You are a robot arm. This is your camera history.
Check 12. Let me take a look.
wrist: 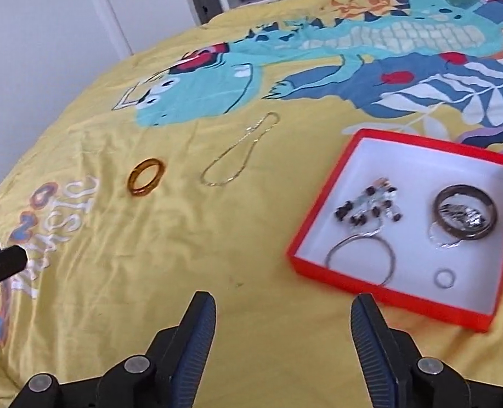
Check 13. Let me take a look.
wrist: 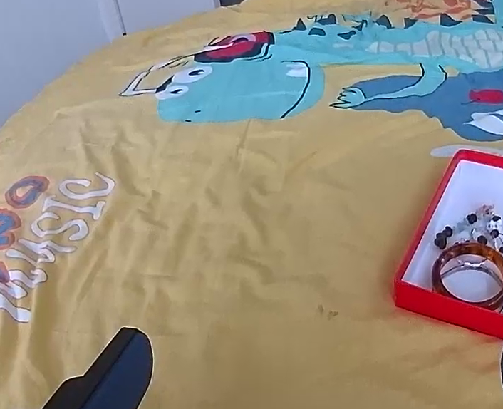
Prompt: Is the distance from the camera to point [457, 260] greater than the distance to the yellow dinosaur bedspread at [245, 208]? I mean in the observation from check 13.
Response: Nope

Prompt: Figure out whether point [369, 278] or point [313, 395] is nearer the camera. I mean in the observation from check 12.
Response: Point [313, 395]

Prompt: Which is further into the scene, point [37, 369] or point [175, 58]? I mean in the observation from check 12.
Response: Point [175, 58]

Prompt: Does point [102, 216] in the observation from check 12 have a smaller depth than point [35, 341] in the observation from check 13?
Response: Nope

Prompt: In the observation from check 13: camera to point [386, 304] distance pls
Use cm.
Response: 36.9 cm

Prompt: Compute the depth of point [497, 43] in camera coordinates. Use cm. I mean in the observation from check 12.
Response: 51.6 cm

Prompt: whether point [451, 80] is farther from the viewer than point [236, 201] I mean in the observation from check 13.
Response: Yep

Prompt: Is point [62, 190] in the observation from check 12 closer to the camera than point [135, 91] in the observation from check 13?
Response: Yep

